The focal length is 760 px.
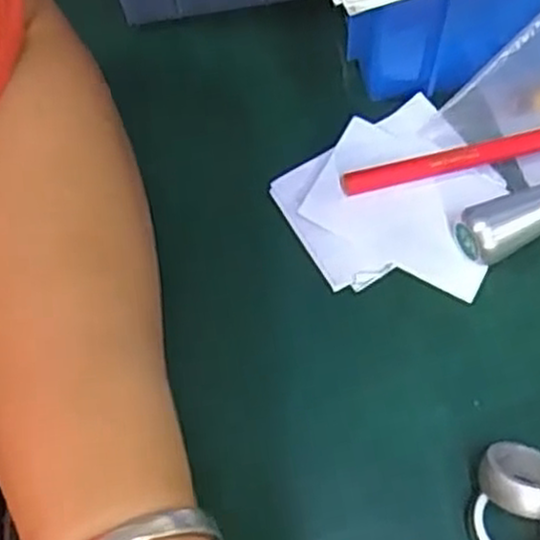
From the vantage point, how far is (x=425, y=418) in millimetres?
264

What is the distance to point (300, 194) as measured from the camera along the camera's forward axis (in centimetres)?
29.9

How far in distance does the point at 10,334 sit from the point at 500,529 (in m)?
0.161

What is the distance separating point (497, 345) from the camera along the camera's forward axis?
0.275 metres

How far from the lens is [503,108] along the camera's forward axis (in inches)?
12.04

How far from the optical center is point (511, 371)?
271 millimetres

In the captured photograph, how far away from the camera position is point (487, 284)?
0.937 feet

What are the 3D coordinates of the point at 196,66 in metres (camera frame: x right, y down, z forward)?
(-0.034, -0.093, 0.338)

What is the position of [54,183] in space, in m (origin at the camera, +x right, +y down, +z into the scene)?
(-0.065, -0.026, 0.227)

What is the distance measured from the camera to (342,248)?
290 mm

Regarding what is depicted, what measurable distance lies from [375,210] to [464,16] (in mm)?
83

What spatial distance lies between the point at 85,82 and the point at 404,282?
13.8cm

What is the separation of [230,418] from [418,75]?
15.8 cm

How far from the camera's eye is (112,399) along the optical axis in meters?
0.214

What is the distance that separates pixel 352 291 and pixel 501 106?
0.329 ft

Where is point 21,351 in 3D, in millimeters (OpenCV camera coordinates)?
(-70, 22, 216)

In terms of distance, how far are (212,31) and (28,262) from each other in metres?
0.172

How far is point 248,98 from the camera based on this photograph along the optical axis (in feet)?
1.069
